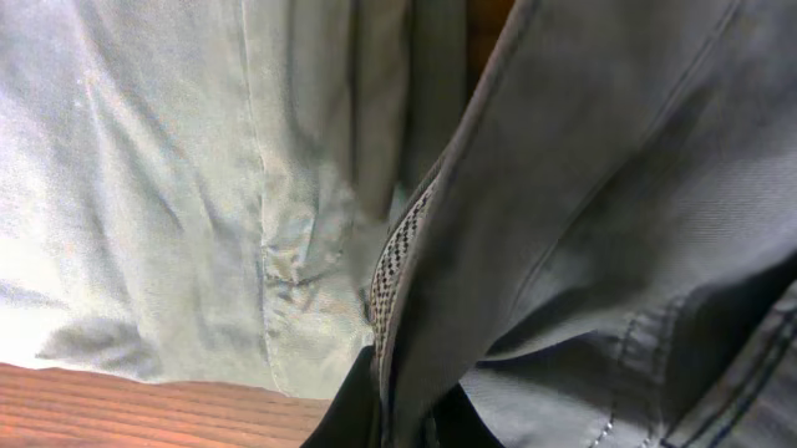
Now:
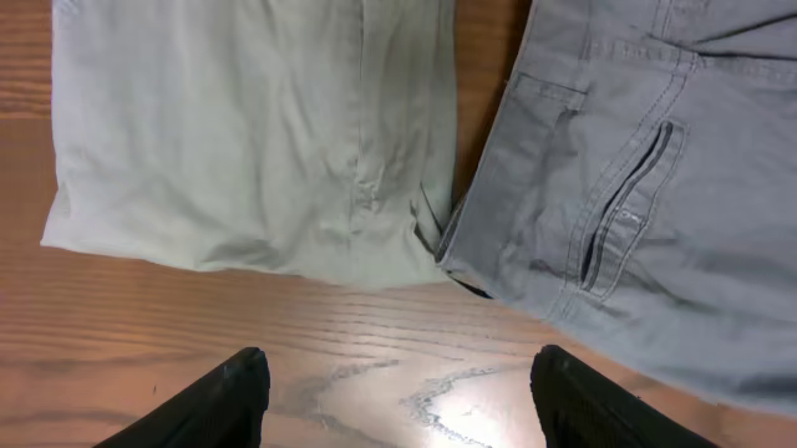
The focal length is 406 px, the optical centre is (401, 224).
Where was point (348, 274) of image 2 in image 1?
[268, 385]
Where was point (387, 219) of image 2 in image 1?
[323, 318]
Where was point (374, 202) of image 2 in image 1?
[296, 288]
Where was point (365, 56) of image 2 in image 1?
out of view
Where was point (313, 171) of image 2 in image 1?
[187, 222]
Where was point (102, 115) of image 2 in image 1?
out of view
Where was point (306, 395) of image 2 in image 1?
out of view
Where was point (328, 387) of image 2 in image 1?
out of view
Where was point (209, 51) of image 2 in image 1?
out of view
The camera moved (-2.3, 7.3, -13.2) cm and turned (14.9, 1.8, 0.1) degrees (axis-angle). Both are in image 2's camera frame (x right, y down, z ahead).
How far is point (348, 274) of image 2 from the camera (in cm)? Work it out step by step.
Same point in image 1: (268, 385)
Lens distortion: small
With the camera's turn undone = (268, 385) rotated by (-14.9, -1.8, -0.1) degrees = (232, 528)
Parallax in y = 528 − 274 = 254 px
Pixels from centre = 528 − 224 = 304 px
Depth = (focal length × move down − pixels from centre × move ahead) / parallax = (406 × 7.3 − 304 × (-13.2)) / 254 = (2963.8 − (-4012.8)) / 254 = 6976.6 / 254 = 27.5 cm
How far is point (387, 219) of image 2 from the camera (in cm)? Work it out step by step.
Same point in image 1: (323, 318)
Lens distortion: small
With the camera's turn undone = (323, 318) rotated by (-14.9, -1.8, -0.1) degrees = (301, 441)
Parallax in y = 441 − 219 = 222 px
Pixels from centre = 441 − 224 = 217 px
Depth = (focal length × move down − pixels from centre × move ahead) / parallax = (406 × 7.3 − 217 × (-13.2)) / 222 = (2963.8 − (-2864.4)) / 222 = 5828.2 / 222 = 26.3 cm
